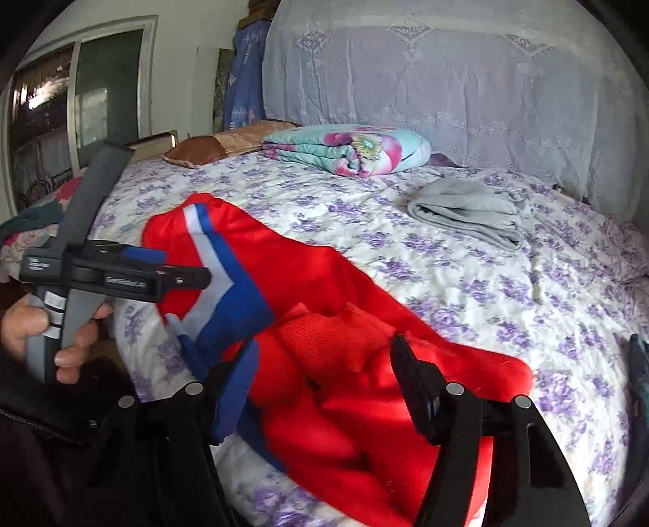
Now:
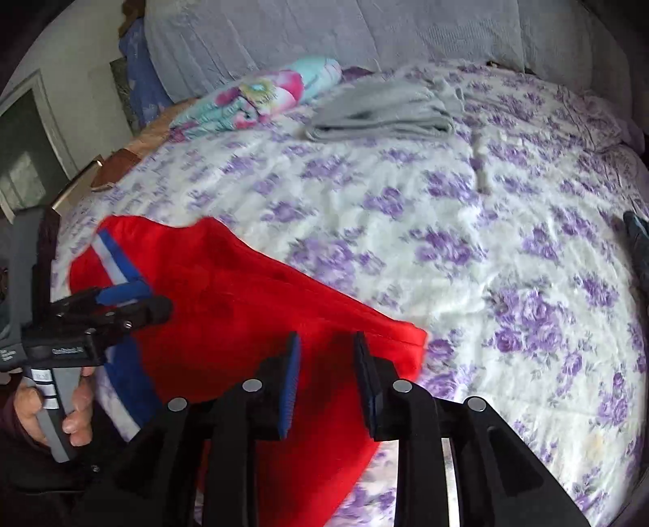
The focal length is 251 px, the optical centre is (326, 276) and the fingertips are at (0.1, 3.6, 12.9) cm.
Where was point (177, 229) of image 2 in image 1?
[294, 242]
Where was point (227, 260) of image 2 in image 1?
[360, 291]
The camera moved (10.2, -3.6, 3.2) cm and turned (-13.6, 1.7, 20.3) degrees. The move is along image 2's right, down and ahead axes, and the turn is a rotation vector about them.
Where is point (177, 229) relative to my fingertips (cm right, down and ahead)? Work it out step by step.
Match in image 1: (294, 242)
Lens distortion: too large to triangulate
Estimated depth ~ 24.7 cm
Right of the camera ~ -17.0 cm
Down from the camera ~ -5.4 cm
From the fingertips = (right, down, depth) - fingertips = (-17.0, -5.4, 24.7) - (0.1, 3.6, 12.9) = (-17.1, -9.0, 11.8) cm
Between the fingers? no
